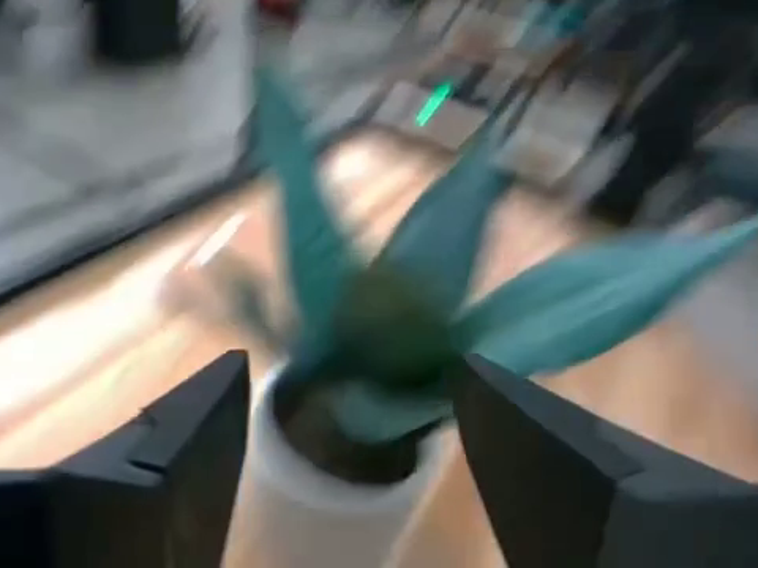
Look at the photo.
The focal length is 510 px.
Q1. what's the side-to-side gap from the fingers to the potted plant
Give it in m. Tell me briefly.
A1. Just about 0.077 m to the right.

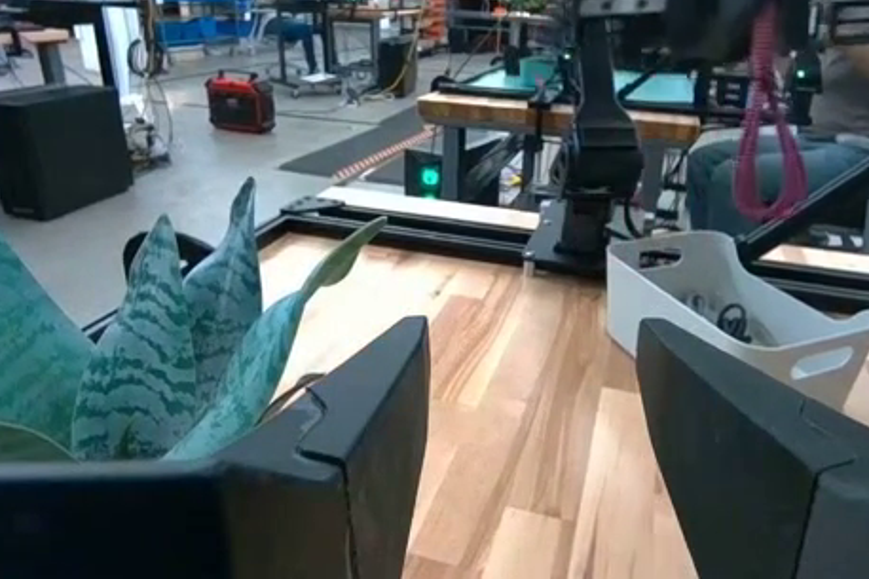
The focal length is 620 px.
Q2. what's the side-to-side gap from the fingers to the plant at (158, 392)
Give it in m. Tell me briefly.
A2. Just about 0.135 m to the left.

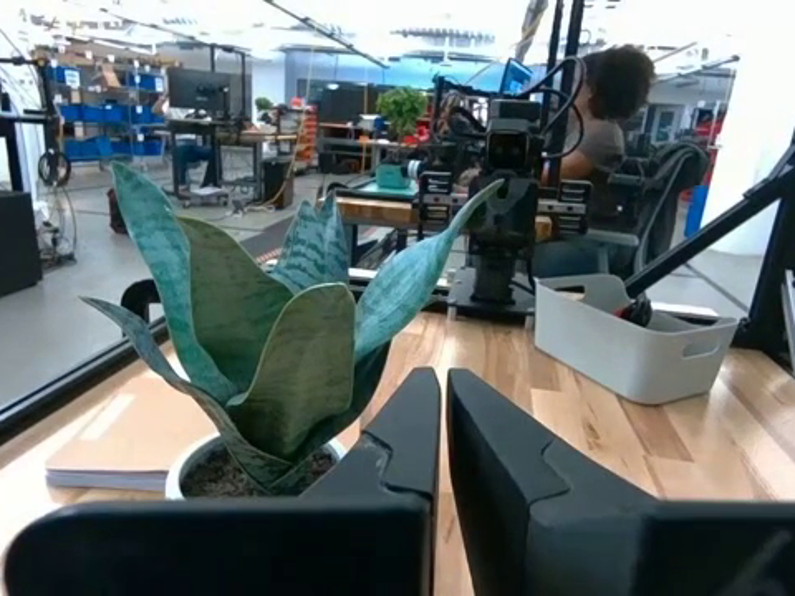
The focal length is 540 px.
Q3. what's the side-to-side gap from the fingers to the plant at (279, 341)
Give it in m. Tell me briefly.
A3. Just about 0.057 m to the left.

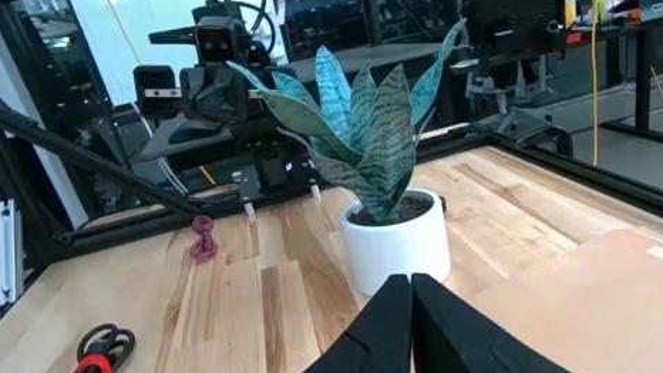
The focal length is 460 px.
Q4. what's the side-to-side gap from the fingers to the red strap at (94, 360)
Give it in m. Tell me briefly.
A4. Just about 0.240 m to the left.

